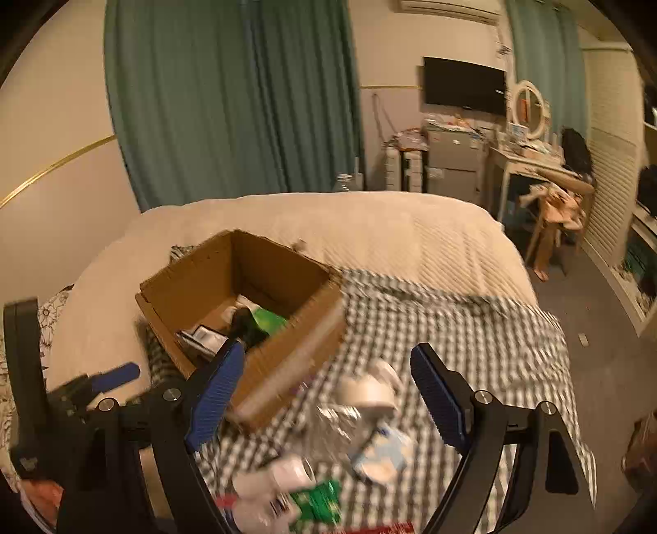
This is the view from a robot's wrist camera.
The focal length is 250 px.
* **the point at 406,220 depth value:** 584 millimeters
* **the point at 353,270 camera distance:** 511 millimeters
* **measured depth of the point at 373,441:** 263 millimeters
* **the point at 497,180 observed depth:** 1598 millimeters
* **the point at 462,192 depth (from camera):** 1690 millimeters
